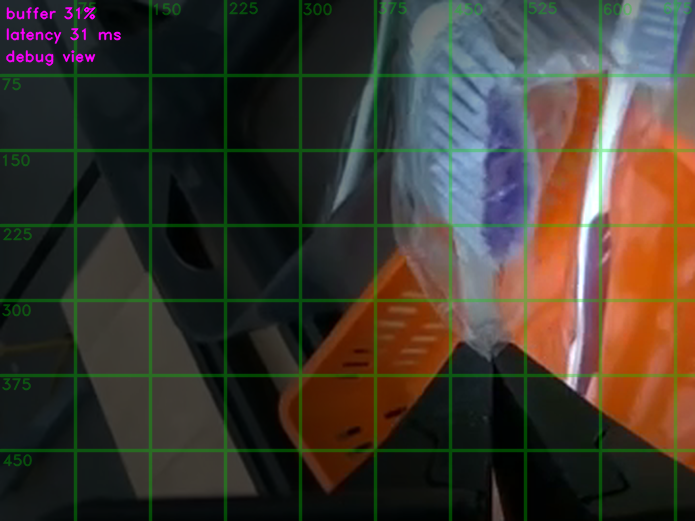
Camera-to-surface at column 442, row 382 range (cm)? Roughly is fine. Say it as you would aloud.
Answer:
Nine centimetres.
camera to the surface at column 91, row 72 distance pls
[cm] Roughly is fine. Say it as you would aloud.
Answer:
Twenty-six centimetres.
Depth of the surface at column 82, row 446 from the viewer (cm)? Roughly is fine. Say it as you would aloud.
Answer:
One hundred ninety-five centimetres.
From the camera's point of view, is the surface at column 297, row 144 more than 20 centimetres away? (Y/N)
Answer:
Y.
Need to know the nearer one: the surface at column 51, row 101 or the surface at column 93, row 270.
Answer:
The surface at column 93, row 270.
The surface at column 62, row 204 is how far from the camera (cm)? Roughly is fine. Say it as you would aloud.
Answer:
Two hundred eleven centimetres.
